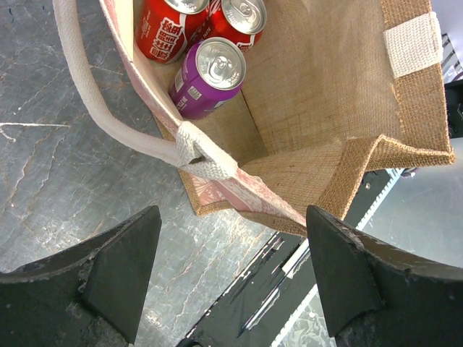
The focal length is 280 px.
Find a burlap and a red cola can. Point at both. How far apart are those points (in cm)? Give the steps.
Burlap: at (322, 115), depth ≈ 30.2 cm
Red cola can: at (236, 21), depth ≈ 28.8 cm
Offset in the image plane ≈ 13.1 cm
Depth offset = 30.2 − 28.8 = 1.4 cm
Straight-line distance = √(offset in the image plane² + depth offset²) = √(13.1² + 1.4²) = 13.2 cm
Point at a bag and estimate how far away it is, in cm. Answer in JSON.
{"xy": [340, 101], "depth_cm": 27.2}
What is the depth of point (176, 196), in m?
0.370
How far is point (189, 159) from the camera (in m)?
0.150
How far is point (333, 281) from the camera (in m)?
0.107
